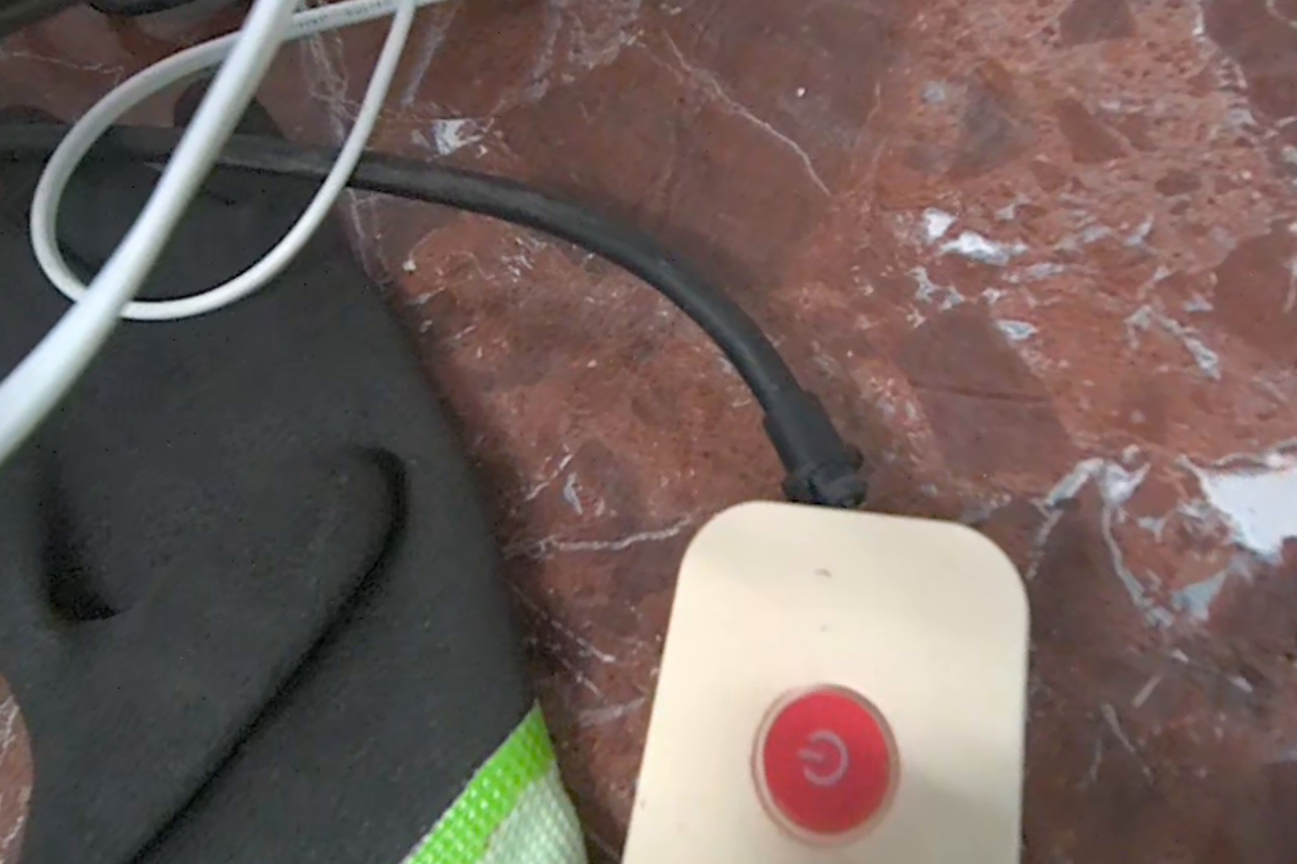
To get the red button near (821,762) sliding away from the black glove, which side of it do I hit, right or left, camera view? left
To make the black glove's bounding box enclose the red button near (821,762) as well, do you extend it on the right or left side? right
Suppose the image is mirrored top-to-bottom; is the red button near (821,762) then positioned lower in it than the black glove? no
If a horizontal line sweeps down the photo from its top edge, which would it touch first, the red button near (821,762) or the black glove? the black glove
